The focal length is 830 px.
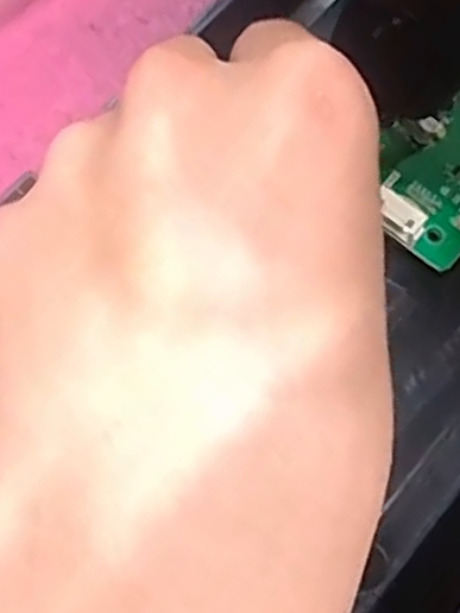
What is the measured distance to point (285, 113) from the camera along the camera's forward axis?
0.420 ft

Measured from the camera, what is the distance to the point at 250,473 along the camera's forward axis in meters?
0.114

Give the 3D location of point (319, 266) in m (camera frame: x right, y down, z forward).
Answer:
(0.013, -0.006, 0.125)

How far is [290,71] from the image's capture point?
131mm

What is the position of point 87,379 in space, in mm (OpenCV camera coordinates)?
(-20, 10, 119)

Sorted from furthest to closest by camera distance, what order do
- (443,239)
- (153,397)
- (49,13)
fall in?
(49,13), (443,239), (153,397)

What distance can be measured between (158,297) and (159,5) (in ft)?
0.551

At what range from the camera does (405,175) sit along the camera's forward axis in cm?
23.5

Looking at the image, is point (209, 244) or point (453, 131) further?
point (453, 131)

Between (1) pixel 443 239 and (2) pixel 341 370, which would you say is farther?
(1) pixel 443 239

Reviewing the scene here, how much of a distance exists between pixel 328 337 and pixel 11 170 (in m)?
0.146

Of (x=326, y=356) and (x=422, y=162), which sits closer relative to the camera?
(x=326, y=356)

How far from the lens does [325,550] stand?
0.383 ft

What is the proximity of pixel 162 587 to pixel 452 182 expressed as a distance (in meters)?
0.161

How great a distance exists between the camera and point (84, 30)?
253 millimetres

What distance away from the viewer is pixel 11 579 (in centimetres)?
11.4

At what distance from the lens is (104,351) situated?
119 mm

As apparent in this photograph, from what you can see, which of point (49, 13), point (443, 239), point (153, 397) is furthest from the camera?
point (49, 13)

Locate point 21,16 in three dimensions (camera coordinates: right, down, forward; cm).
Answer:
(-6.5, -9.1, 25.2)

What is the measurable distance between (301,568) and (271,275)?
0.040m

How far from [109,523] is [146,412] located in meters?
0.015

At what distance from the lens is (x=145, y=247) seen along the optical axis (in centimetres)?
12.3

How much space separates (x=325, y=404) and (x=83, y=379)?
0.113ft
